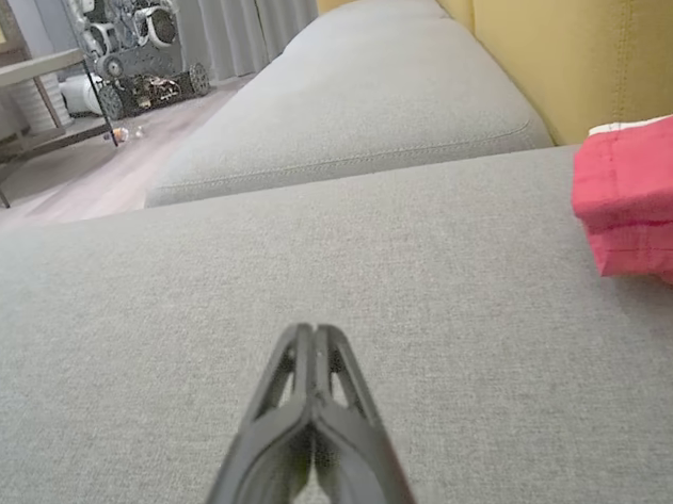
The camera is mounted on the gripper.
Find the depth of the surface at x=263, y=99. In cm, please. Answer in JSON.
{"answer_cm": 92.4}

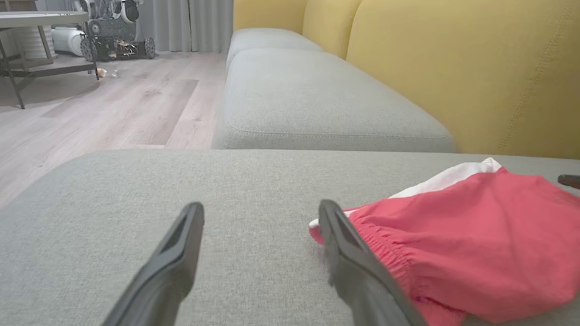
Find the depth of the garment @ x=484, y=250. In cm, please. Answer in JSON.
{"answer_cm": 22.5}

